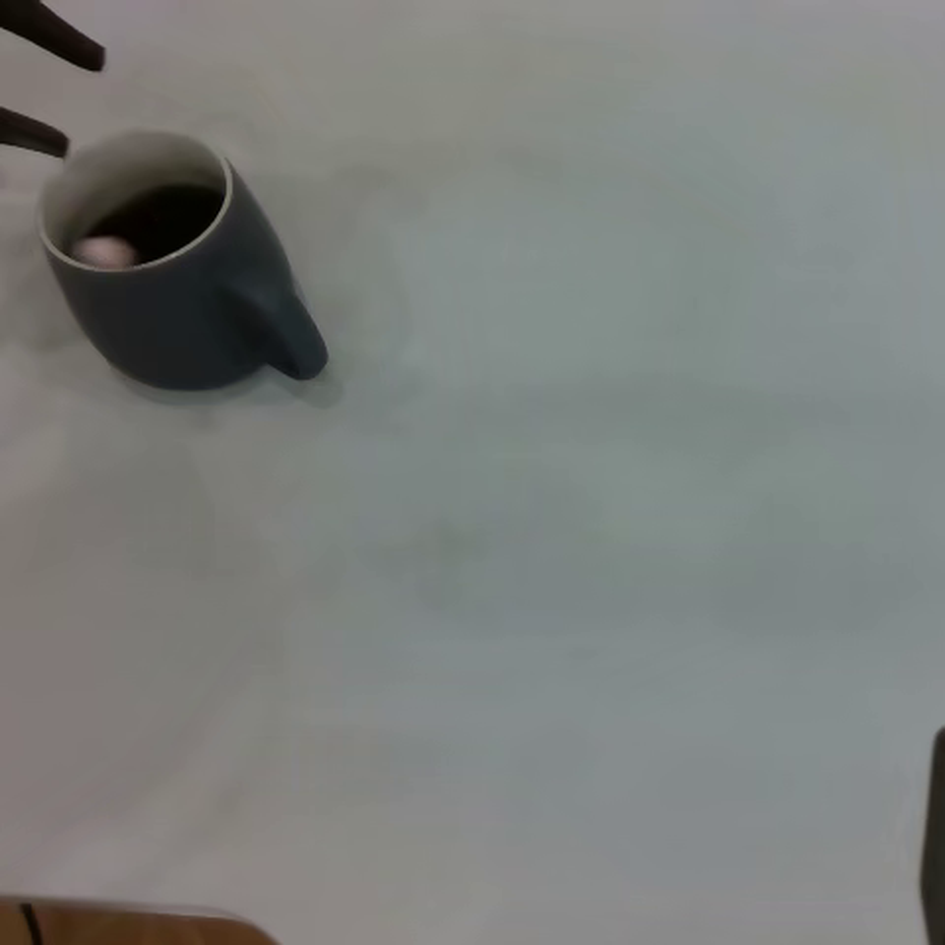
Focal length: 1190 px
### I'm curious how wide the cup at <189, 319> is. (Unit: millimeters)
93

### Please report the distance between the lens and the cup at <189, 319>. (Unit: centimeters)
52.1

